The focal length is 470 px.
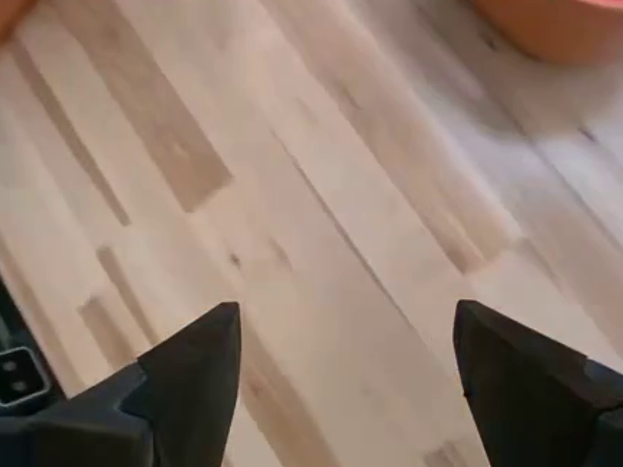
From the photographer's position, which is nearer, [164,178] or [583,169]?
[583,169]

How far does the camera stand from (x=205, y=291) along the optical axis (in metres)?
0.340

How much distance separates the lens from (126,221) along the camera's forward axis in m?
0.361

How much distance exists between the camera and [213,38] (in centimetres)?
33.8

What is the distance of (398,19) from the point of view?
299 millimetres

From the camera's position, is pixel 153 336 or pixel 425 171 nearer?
pixel 425 171

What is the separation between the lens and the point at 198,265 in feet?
1.121

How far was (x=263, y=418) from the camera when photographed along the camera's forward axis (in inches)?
12.86

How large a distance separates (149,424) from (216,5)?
339mm

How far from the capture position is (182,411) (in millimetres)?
70

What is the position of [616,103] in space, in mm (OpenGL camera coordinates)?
(169, 72, -264)

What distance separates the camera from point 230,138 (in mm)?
334

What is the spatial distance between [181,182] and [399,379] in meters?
0.207

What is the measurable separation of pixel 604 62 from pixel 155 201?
30.2cm

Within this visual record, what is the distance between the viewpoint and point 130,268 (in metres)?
0.359

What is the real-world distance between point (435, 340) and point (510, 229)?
3.20 inches

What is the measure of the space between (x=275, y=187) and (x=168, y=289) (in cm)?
11.5

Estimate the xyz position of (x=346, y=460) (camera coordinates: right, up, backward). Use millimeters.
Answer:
(23, -152, -309)

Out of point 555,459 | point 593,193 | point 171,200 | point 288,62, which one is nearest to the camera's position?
point 555,459

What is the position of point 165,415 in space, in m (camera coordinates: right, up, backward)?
(-0.020, -0.025, -0.063)

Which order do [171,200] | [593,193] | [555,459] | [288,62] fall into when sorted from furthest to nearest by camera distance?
1. [171,200]
2. [288,62]
3. [593,193]
4. [555,459]

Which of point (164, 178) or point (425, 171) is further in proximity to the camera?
point (164, 178)

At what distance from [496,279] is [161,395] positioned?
25.5cm
